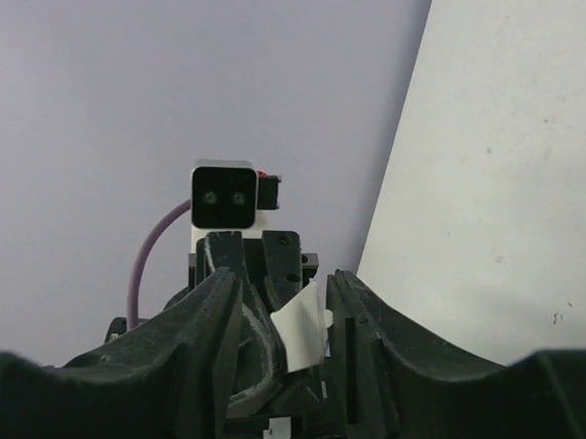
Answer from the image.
the spot at pixel (x=420, y=282) compared to the spot at pixel (x=146, y=298), nearer ... spot at pixel (x=420, y=282)
range the spot at pixel (x=146, y=298) to the spot at pixel (x=133, y=351) (mm) ... 598
distance from camera to the spot at pixel (x=290, y=394) (mm) ... 180
3D distance between the spot at pixel (x=137, y=234) and the spot at pixel (x=420, y=282) (mm) ... 387
the spot at pixel (x=105, y=195) depth (from camera) (mm) ... 610
distance between the spot at pixel (x=290, y=394) and the spot at pixel (x=2, y=174) (mm) ... 561
camera depth of the spot at pixel (x=2, y=174) (mm) ... 575
the spot at pixel (x=137, y=234) distance from viewpoint (mm) ... 627
